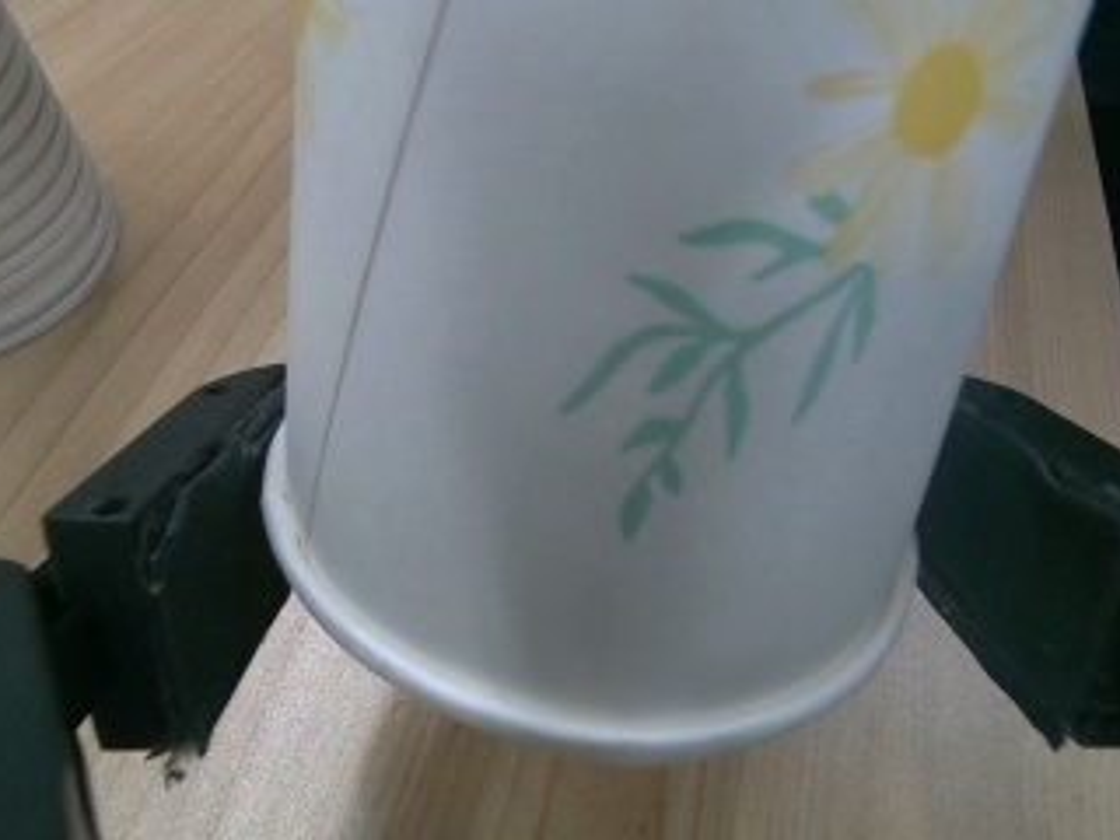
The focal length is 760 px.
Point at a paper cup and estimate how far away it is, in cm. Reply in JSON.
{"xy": [659, 204], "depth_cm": 5.0}
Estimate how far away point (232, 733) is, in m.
0.123
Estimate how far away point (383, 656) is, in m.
0.068
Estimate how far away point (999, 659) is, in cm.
8.4
